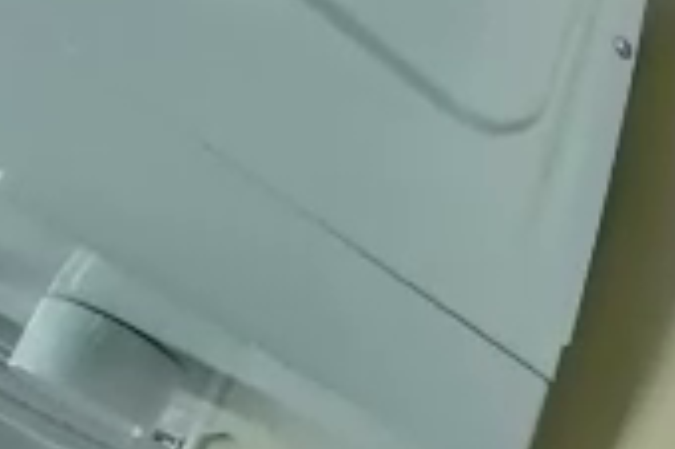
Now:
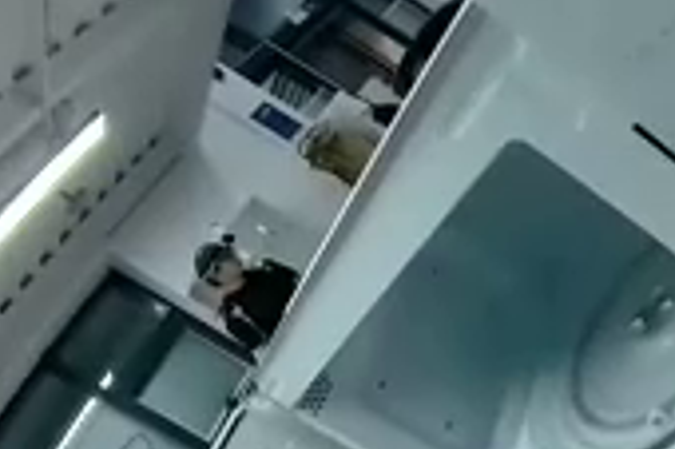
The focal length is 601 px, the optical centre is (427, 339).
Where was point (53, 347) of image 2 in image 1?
out of view
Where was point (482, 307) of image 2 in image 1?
hidden
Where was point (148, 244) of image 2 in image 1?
hidden
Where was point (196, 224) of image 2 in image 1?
hidden
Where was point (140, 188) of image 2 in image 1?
hidden
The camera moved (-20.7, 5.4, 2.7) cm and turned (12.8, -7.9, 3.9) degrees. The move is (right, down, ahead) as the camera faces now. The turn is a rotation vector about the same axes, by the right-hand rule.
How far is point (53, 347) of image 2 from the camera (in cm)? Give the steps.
Match in image 1: out of view, so can't triangulate
Estimated depth ≈ 416.5 cm
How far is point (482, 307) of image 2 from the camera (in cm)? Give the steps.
Match in image 1: hidden, so can't triangulate
Estimated depth ≈ 54.7 cm
